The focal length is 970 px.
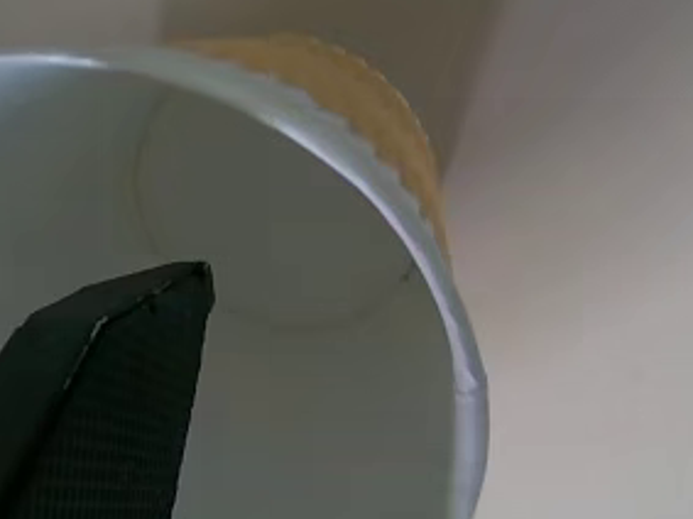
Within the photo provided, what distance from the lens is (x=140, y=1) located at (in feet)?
0.59

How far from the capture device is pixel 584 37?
173 millimetres

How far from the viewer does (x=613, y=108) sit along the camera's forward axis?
0.580ft

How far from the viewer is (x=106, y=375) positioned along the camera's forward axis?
7.7cm

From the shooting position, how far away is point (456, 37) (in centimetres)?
17.6

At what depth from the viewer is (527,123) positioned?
0.18 meters

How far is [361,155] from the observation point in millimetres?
103

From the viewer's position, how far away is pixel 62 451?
0.07 m

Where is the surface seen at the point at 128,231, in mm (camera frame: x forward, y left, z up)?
(184, 40, 5)

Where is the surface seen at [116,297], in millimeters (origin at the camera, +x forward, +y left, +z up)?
(85, 19, -3)

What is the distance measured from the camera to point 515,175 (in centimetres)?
18.3
